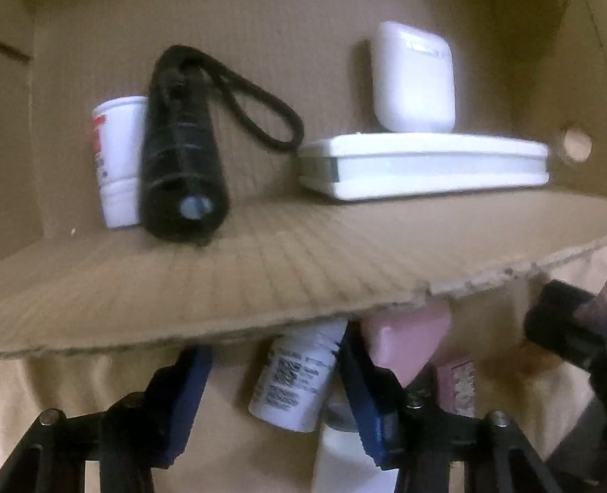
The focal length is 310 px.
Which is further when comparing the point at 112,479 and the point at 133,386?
the point at 133,386

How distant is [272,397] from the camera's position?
98 mm

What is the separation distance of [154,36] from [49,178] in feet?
0.23

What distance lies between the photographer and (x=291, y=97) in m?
0.11

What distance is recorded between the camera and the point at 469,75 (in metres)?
0.12

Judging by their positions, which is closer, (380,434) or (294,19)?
(380,434)

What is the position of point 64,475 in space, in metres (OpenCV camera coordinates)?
(-0.057, 0.056, 0.042)

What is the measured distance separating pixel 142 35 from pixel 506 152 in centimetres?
14.3

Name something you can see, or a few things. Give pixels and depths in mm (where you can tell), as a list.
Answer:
- white labelled bottle (298, 380): 97 mm
- flat white case (424, 166): 84 mm
- white plug charger (348, 475)
- small white bottle (117, 159): 78 mm
- cardboard box (228, 279)
- black flashlight (183, 159)

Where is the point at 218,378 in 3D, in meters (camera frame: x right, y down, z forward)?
(-0.030, 0.048, 0.102)

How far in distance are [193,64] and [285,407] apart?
122mm

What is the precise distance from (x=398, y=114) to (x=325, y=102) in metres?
0.03

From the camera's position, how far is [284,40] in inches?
3.98

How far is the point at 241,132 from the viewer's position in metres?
0.10

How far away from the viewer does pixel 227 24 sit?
0.311ft

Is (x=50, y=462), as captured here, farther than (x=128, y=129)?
No

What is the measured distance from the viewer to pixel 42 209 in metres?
0.09

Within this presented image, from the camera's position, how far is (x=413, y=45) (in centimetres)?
9.6
